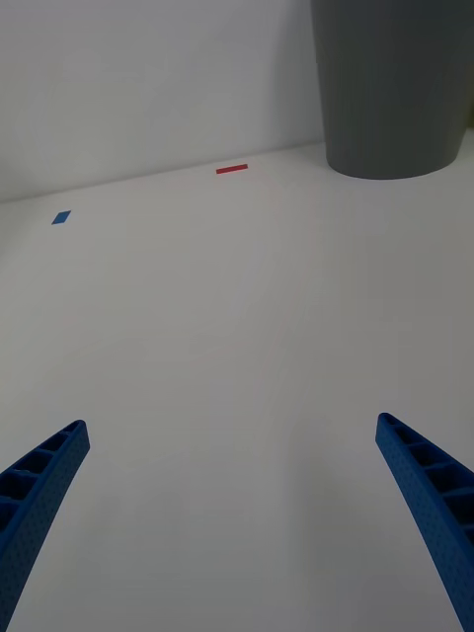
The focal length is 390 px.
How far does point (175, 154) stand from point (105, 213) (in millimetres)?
153

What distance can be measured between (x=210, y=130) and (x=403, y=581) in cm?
56.8

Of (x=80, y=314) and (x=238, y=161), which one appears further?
(x=238, y=161)

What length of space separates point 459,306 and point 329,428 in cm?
13.9

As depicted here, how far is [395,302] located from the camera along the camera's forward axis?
0.287 meters

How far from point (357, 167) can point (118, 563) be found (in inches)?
17.78

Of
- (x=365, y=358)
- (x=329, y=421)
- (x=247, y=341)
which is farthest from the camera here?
(x=247, y=341)

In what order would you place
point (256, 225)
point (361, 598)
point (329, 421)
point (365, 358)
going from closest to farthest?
point (361, 598)
point (329, 421)
point (365, 358)
point (256, 225)

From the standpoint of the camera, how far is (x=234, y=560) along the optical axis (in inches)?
6.87

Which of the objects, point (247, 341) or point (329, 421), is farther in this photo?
point (247, 341)

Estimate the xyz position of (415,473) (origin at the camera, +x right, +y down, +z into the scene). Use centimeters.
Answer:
(5.3, 4.6, 11.3)

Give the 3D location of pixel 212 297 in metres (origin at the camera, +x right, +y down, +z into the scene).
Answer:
(-0.019, -0.017, 0.330)

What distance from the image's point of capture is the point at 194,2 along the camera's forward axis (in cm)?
46.6

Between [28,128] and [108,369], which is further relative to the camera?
[28,128]

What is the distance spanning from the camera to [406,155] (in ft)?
1.406

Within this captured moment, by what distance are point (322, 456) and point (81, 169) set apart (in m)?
0.565

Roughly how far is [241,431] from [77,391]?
0.124 metres

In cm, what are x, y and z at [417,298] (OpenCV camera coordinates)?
(13.4, -1.4, 28.6)

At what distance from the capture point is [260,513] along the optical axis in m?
0.189

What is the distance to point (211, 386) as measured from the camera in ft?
0.839

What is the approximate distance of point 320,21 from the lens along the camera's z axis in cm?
39.5

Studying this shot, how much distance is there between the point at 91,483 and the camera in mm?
216

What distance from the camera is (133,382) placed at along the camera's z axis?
270 mm
